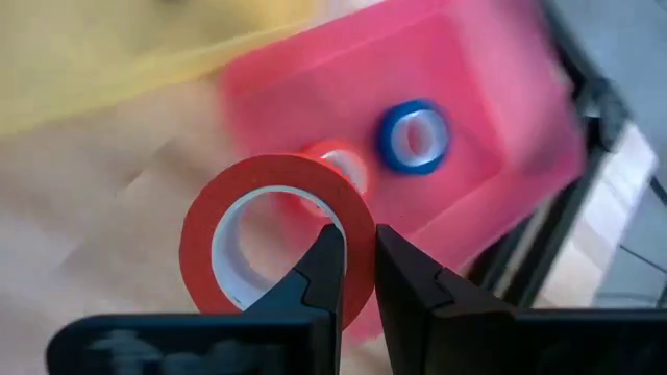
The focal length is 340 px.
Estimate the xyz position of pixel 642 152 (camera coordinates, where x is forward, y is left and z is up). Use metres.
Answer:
(0.425, -0.392, 0.042)

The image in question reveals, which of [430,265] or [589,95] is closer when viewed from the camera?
[430,265]

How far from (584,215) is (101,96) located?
1.563 feet

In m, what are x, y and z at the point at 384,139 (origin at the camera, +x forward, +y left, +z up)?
(0.269, -0.041, 0.037)

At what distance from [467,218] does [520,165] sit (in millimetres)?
97

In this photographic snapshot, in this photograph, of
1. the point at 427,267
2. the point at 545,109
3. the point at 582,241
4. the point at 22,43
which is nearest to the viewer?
the point at 427,267

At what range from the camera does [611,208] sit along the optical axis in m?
0.40

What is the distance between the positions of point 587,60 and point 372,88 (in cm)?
27.0

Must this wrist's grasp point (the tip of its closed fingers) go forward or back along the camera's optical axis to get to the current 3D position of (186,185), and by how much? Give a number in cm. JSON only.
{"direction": "forward", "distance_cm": 12.4}

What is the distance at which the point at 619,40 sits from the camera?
1396 mm

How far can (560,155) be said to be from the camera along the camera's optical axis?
0.995 ft

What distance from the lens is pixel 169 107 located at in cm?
22.8

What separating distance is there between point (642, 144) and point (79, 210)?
0.59 meters

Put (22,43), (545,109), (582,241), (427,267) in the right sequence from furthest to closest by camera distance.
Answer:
(582,241) > (545,109) > (22,43) > (427,267)

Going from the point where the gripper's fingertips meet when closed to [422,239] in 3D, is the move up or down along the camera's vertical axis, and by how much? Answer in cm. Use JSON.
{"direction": "down", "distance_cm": 2.9}

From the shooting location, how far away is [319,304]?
6.1cm

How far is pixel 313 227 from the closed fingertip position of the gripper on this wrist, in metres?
0.15

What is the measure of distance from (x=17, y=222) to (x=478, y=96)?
1.207ft

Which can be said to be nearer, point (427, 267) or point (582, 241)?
point (427, 267)

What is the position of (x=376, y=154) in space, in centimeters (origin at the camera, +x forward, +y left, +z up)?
(28.6, -3.7, 2.6)

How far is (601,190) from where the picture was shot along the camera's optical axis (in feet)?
1.30

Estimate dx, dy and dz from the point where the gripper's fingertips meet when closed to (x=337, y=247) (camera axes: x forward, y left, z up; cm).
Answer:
(-2.0, 0.9, 0.2)

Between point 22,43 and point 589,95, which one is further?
point 589,95

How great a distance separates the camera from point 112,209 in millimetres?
217

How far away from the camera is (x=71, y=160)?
0.21 m

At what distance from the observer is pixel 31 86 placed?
0.655 ft

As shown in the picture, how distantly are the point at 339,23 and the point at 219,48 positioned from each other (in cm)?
9.7
